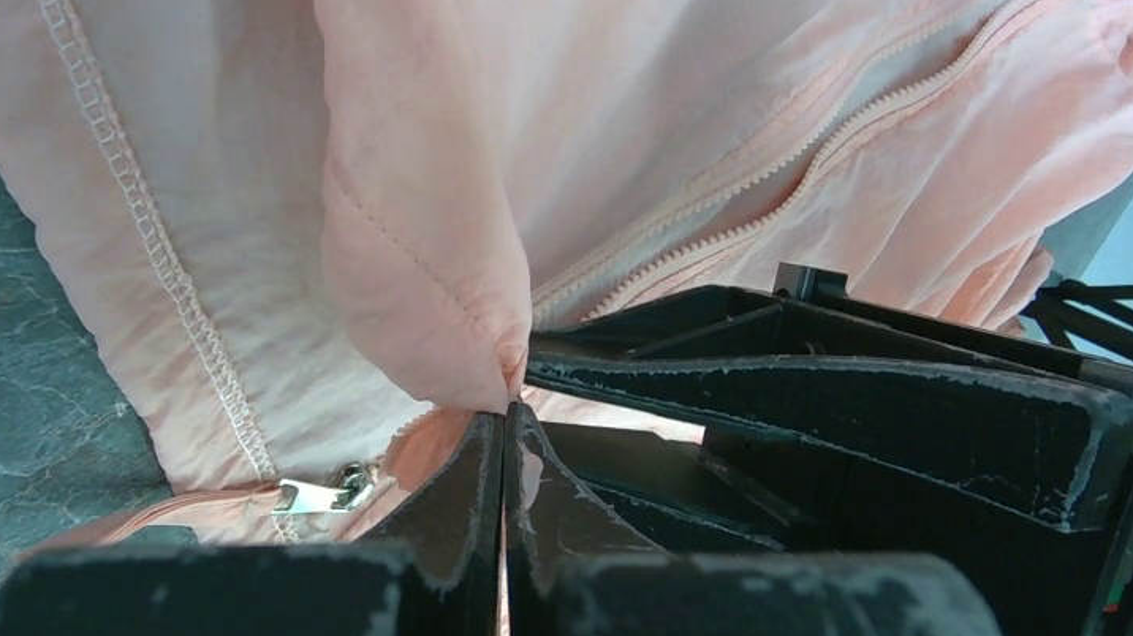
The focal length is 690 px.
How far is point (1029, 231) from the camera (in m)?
0.33
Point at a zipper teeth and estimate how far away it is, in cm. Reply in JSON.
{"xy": [1021, 0], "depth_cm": 28.0}
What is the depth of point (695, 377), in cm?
14.0
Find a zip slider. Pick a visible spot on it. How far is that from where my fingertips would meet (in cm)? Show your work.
Where the fingertips would meet: pixel (503, 414), depth ≈ 14.9 cm
Zip slider: pixel (307, 499), depth ≈ 18.5 cm
Ahead = object depth − fingertip depth = 18.5 − 14.9 = 3.6 cm
Right of the fingertips ≈ -5.4 cm
Down from the fingertips ≈ 2.8 cm
Total distance = √(ahead² + right² + down²) = √(3.6² + (-5.4)² + 2.8²) = 7.1 cm
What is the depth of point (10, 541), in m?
0.14
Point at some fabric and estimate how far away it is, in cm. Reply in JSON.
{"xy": [364, 159], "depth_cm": 11.8}
